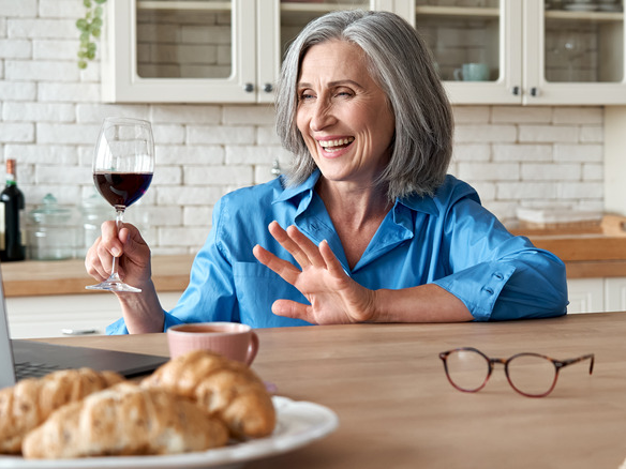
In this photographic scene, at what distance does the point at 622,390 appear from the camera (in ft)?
3.46

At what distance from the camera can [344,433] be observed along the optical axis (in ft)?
2.87

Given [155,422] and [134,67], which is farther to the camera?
[134,67]

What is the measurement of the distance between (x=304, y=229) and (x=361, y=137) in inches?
9.4

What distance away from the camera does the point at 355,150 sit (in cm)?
200

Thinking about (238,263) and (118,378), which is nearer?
(118,378)

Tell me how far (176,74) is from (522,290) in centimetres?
200

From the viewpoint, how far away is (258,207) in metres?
2.02

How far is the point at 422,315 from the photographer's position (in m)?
1.58

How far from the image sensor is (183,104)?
3.57 meters

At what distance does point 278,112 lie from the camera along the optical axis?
6.89ft

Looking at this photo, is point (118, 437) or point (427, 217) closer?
point (118, 437)

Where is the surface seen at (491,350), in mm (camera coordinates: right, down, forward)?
(259, 169, 1317)

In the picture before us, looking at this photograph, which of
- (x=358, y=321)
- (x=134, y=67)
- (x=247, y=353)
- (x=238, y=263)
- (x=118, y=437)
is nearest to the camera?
(x=118, y=437)

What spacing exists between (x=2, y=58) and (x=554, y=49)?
2.11 m

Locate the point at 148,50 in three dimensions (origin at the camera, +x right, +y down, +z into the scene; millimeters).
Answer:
(-588, -658, 3264)

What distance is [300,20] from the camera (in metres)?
3.36

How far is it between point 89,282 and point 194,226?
775 mm

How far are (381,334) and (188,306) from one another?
597 mm

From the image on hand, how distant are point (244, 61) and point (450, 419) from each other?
8.28ft

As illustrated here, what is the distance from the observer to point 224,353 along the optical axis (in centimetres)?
99

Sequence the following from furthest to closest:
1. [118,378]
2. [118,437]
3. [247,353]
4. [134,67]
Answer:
[134,67], [247,353], [118,378], [118,437]

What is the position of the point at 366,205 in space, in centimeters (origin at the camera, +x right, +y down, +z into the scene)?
(12, -7, 204)
